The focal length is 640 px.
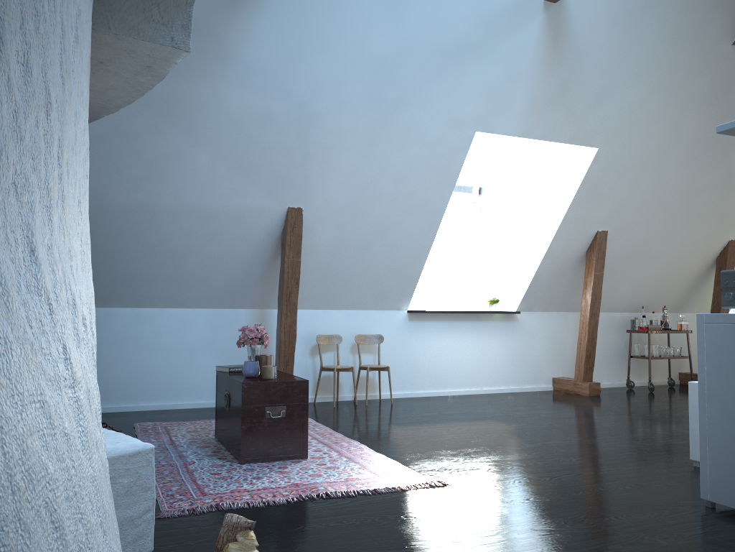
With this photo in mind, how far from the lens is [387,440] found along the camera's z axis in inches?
181

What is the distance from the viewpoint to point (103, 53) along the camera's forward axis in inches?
45.1

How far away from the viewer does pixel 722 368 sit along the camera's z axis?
9.73ft

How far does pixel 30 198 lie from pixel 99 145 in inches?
188

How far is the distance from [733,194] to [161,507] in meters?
7.19

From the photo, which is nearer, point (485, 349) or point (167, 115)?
point (167, 115)

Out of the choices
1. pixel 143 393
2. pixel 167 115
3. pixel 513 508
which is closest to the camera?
pixel 513 508

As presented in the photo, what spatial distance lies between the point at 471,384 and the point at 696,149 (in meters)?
3.52

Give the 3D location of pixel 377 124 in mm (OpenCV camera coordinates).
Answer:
(90, -1305, 5499)

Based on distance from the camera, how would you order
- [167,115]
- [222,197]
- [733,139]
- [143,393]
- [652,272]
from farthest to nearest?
[652,272] > [733,139] > [143,393] > [222,197] > [167,115]

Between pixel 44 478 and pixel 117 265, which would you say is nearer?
pixel 44 478

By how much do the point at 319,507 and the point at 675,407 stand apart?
4.68 metres

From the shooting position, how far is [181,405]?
604 cm

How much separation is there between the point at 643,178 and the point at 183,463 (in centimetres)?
552

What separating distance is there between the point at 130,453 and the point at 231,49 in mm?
4133

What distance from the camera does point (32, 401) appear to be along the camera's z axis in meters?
0.46

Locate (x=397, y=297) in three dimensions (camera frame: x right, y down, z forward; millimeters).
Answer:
(321, 228, 6860)

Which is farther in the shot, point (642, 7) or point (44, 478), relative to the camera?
point (642, 7)

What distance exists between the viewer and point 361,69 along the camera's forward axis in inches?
202

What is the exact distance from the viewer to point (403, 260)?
21.5 feet

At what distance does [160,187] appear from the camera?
526 centimetres

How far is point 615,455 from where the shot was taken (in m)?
4.15

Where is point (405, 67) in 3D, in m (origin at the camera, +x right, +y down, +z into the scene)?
(0.31, -1.72, 5.24)
